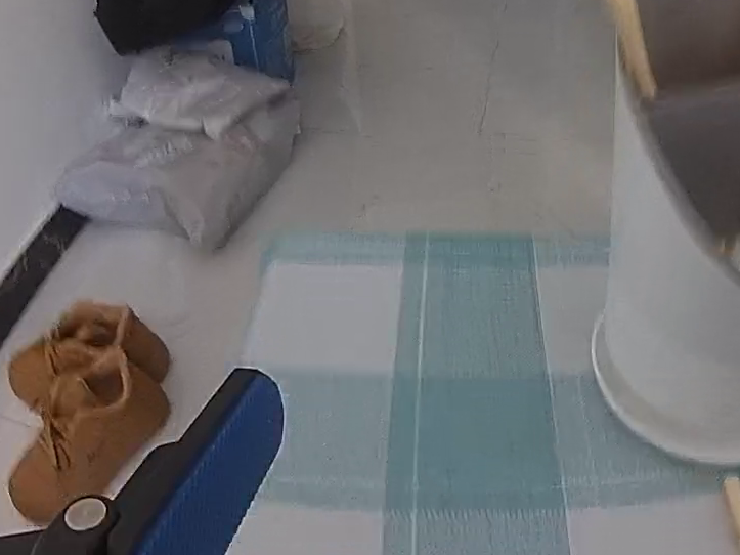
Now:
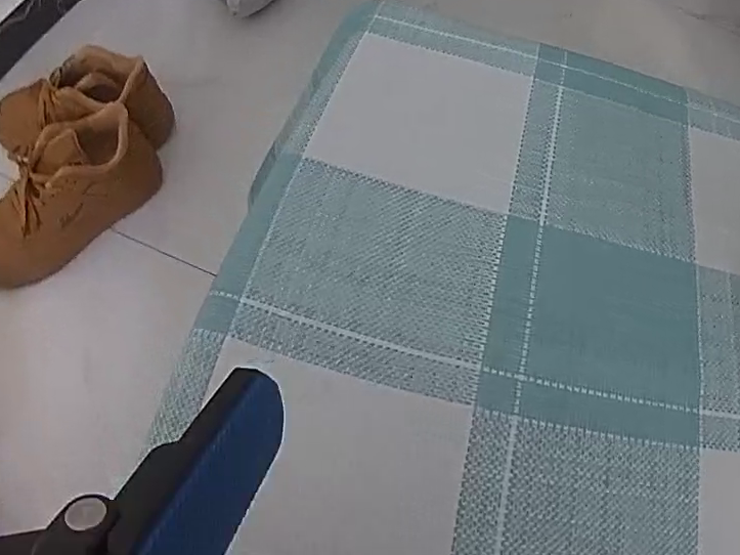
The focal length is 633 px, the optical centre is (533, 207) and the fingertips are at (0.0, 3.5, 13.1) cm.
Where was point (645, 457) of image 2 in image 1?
[520, 527]
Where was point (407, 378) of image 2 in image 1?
[333, 502]
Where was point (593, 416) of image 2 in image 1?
[474, 505]
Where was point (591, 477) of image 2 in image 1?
[479, 549]
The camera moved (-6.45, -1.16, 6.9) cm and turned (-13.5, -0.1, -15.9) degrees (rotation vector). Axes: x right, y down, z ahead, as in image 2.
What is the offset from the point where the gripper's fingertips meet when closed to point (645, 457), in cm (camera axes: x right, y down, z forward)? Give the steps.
Match in image 1: (520, 527)
Lens distortion: too large to triangulate
Estimated depth ≈ 17.6 cm
Right of the camera ≈ 3.4 cm
Down from the camera ≈ 7.4 cm
From the fingertips = (right, down, depth) − fingertips = (3.4, 7.4, 17.6) − (0.0, 3.5, 13.1) = (3.4, 3.9, 4.5) cm
Would the fingertips close on that exact spot? no
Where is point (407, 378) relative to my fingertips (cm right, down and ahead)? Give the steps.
Match in image 1: (333, 502)
Lens distortion: too large to triangulate
Estimated depth ≈ 17.3 cm
Right of the camera ≈ -3.6 cm
Down from the camera ≈ 4.9 cm
From the fingertips = (right, down, depth) − fingertips = (-3.6, 4.9, 17.3) − (0.0, 3.5, 13.1) = (-3.6, 1.4, 4.2) cm
Would the fingertips close on that exact spot? no
